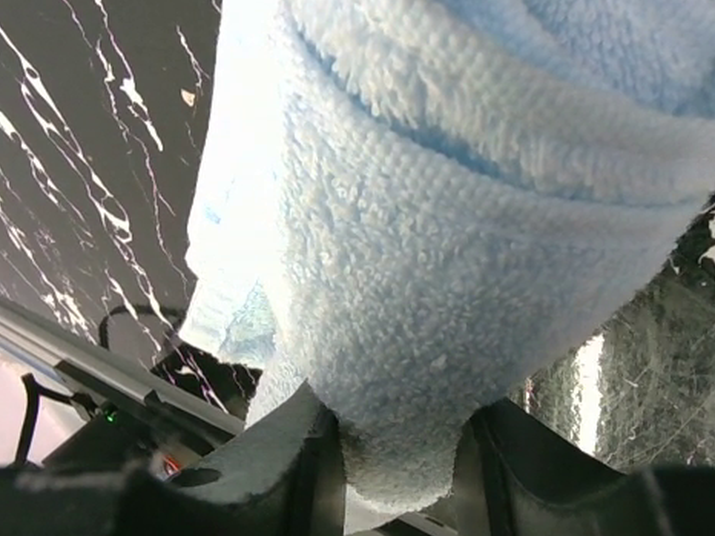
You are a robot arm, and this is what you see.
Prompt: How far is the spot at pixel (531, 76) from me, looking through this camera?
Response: Somewhere near 0.074 m.

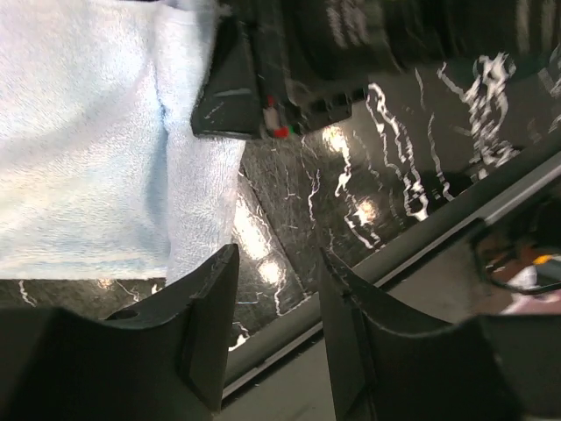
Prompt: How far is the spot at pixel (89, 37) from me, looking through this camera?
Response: Somewhere near 0.207 m.

